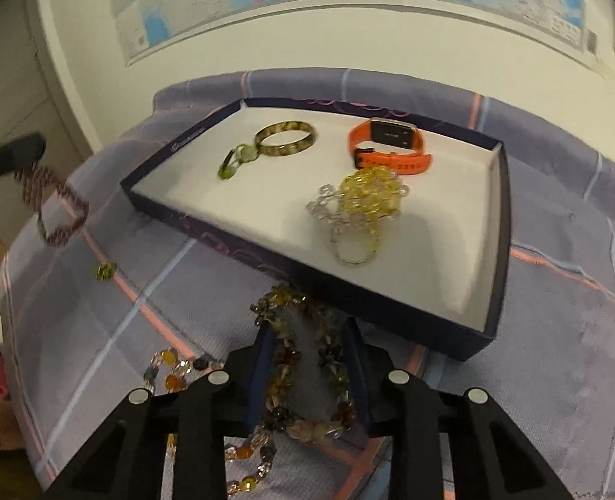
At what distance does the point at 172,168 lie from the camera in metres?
0.242

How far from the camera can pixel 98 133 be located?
3.073ft

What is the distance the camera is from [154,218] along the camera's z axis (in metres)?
0.204

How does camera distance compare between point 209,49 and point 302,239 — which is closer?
point 302,239

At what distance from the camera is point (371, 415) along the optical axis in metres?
0.063

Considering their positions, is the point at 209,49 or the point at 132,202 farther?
the point at 209,49

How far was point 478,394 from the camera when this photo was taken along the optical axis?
6.1cm

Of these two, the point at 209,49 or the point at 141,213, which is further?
the point at 209,49

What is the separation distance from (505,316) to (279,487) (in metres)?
0.144

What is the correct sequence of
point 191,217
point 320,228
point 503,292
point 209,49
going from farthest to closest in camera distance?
1. point 209,49
2. point 320,228
3. point 191,217
4. point 503,292

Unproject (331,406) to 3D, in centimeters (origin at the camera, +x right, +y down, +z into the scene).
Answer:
(1.1, 6.9, 10.4)

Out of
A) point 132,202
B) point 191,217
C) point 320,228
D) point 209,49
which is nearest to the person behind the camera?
point 191,217

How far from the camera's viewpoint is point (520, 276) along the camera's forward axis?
128 mm

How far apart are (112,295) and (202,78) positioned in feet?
1.469

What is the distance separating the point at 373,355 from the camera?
0.086 m

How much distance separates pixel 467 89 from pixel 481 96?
0.020 m

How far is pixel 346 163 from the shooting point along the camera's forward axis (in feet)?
0.700

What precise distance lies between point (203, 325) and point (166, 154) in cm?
19.4

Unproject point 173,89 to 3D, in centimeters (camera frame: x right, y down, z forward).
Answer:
(-28.9, -35.2, 45.2)

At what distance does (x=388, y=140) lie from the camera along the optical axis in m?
0.222

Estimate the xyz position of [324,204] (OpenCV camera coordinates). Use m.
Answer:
(0.012, -0.032, 0.185)

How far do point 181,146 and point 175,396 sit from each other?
25.7 cm

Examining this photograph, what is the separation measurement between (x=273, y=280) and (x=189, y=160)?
0.598ft
